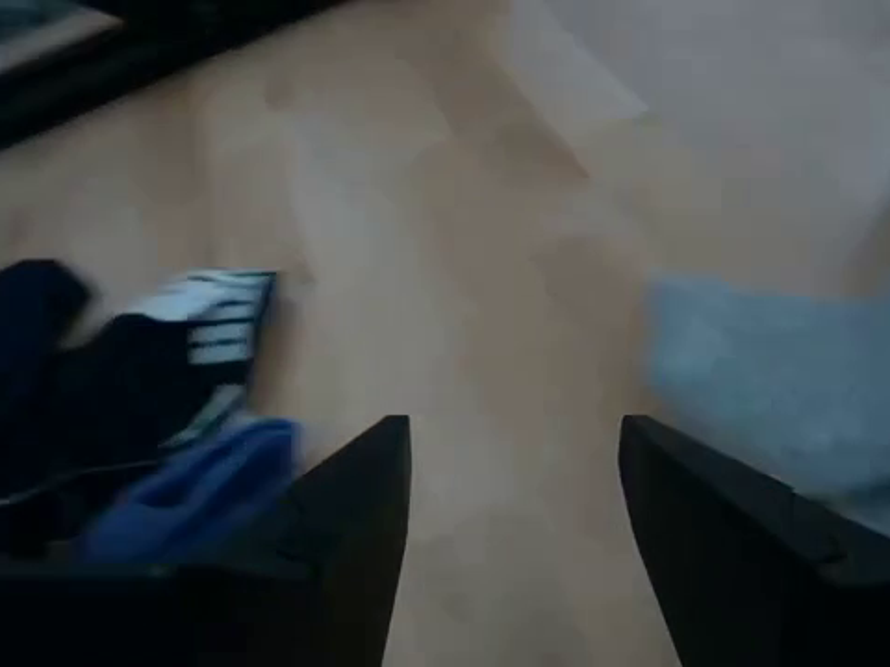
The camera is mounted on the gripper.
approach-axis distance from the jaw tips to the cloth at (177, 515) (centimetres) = 4.2
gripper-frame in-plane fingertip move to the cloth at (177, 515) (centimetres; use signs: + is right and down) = -8.9, 5.0
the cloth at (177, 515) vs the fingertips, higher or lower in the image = lower
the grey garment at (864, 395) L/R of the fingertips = right
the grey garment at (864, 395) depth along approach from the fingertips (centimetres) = 4.8
